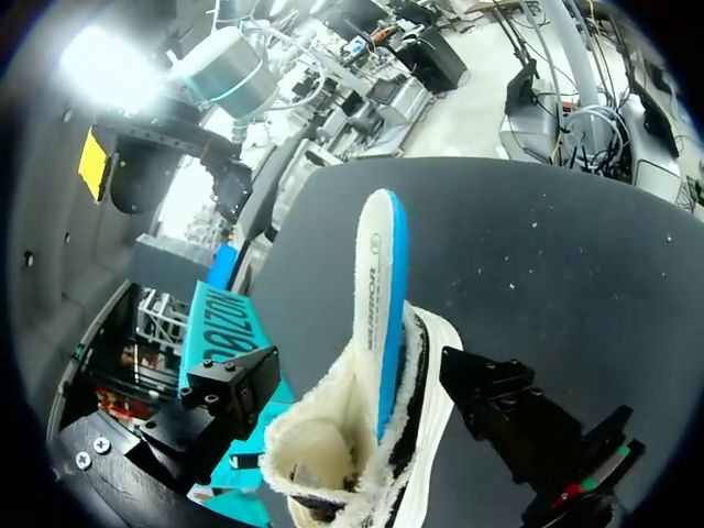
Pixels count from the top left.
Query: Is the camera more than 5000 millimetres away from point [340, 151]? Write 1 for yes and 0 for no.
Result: 0
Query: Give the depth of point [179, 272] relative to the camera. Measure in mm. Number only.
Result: 1337
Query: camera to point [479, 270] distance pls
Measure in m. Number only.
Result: 0.166
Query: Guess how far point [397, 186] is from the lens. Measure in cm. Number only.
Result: 27.9
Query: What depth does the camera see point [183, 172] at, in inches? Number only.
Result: 137.4
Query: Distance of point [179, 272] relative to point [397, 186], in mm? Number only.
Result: 1737
